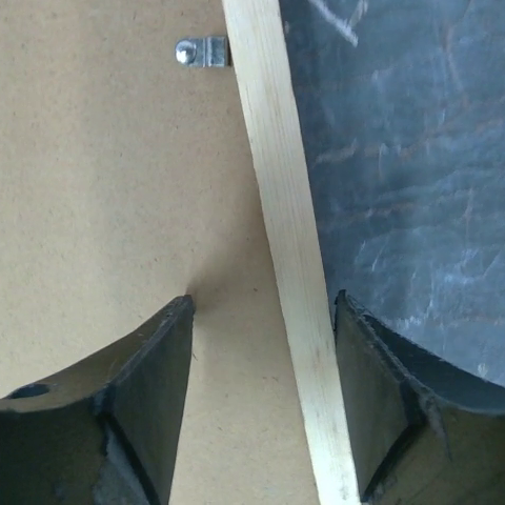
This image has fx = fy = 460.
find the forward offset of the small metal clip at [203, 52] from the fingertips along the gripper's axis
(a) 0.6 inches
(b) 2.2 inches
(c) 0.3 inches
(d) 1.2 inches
b
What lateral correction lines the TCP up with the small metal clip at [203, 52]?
Left: 0.7 inches.
